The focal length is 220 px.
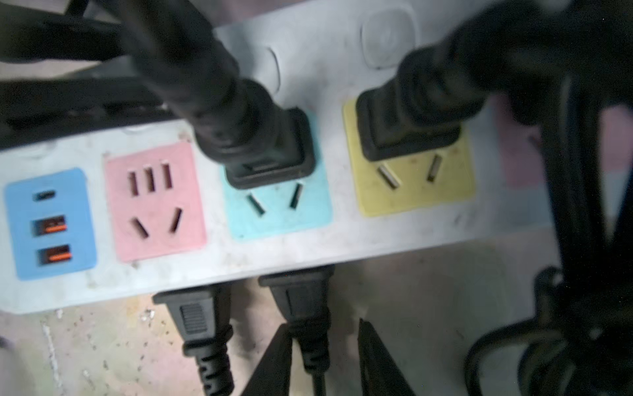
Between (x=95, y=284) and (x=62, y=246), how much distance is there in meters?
0.018

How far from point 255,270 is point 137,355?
0.301 ft

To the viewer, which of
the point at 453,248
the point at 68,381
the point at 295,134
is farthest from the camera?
the point at 68,381

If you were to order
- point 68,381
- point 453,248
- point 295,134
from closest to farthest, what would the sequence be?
point 295,134 → point 453,248 → point 68,381

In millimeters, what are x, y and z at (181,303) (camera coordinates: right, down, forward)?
(-52, 35, 84)

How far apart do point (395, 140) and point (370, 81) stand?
22 mm

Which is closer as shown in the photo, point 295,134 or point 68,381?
point 295,134

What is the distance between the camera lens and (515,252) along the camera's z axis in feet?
0.298

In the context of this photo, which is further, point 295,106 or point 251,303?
point 251,303

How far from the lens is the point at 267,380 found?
64 millimetres

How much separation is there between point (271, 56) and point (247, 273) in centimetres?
6.8

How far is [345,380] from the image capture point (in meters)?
0.098

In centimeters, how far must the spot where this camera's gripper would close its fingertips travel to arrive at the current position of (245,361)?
4.0

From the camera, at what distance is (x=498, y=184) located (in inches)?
2.60

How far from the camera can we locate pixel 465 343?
93 mm

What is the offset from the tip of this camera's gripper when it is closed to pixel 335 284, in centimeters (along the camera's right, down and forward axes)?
(0.7, -1.7, 0.3)

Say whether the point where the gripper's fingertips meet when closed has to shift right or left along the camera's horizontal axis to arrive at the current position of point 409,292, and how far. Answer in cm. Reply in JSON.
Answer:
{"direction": "right", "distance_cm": 3.9}

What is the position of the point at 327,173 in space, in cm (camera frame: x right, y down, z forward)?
(0.3, -0.9, 7.1)

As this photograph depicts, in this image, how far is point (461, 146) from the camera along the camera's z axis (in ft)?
0.218

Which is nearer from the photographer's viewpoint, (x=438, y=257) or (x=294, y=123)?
(x=294, y=123)

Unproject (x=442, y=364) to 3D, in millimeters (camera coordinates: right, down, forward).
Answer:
(52, 63, 94)

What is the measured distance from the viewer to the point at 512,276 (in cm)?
9.1

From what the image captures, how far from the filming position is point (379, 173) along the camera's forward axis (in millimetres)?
70

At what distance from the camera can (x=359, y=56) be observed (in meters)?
0.072

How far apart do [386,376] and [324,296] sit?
2.9 centimetres

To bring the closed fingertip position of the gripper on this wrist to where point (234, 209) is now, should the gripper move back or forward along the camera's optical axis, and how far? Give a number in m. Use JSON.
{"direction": "back", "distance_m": 0.022}

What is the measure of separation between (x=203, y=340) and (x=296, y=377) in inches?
1.76
